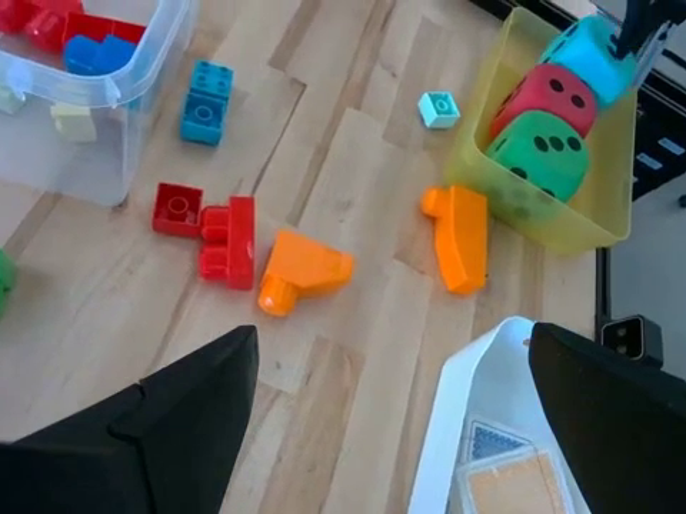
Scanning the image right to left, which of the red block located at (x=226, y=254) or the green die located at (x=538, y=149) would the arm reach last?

the red block

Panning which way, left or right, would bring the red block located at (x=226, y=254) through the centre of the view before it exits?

left

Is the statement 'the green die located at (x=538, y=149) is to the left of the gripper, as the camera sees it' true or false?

false

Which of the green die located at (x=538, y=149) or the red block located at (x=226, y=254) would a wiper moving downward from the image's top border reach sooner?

the green die

